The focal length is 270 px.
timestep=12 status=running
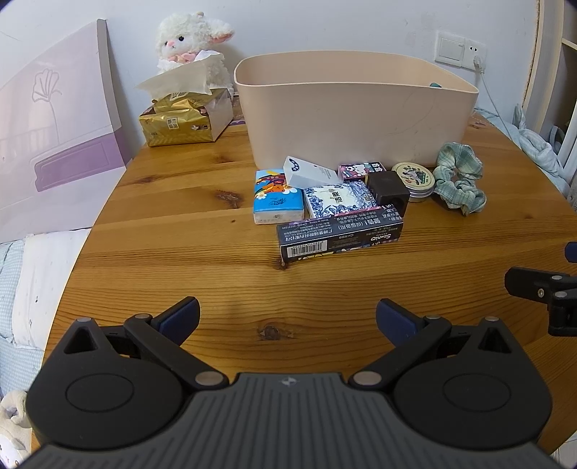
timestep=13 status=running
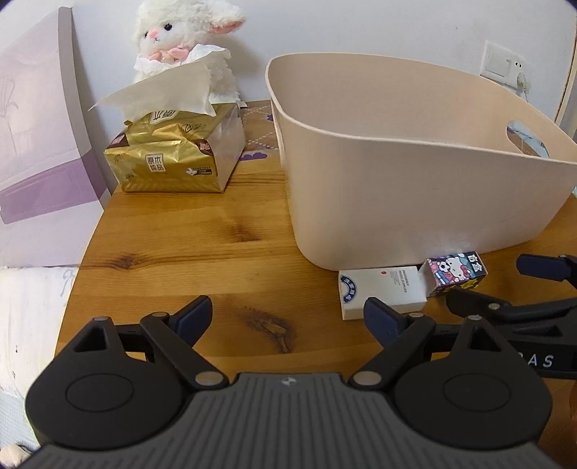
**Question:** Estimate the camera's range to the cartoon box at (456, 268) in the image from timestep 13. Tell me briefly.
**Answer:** Around 16.8 centimeters.

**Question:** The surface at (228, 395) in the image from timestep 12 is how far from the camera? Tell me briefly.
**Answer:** Looks like 5.3 centimeters.

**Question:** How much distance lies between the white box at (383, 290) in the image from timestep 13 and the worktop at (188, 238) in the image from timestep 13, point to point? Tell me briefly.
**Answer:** Just about 16.6 centimeters.

